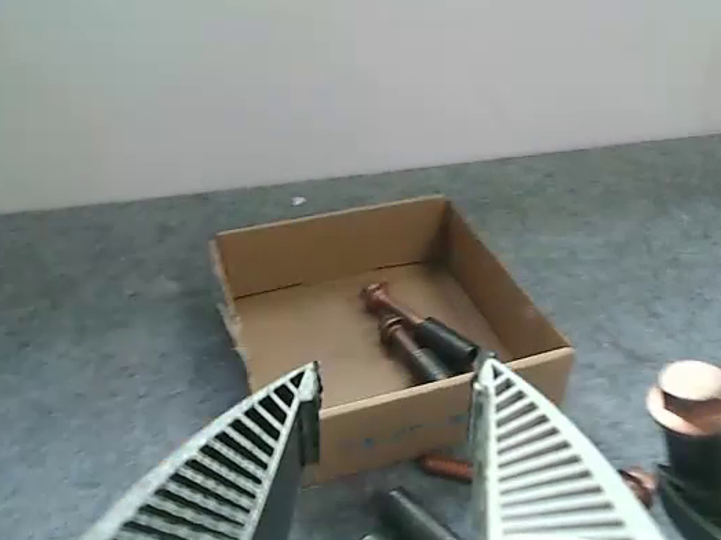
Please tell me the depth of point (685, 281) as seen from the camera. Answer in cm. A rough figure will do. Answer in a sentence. Point (685, 281) lies at roughly 41 cm from the camera.
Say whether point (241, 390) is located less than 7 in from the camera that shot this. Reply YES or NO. NO
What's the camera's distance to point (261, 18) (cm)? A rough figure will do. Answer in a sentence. Point (261, 18) has a depth from the camera of 44 cm.
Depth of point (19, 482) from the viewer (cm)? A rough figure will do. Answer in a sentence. Along the camera's viewing axis, point (19, 482) is 30 cm out.
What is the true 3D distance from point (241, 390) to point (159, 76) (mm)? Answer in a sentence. As the crow flies, point (241, 390) to point (159, 76) is 240 mm.
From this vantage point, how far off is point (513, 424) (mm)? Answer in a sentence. In camera coordinates, point (513, 424) has a depth of 98 mm.
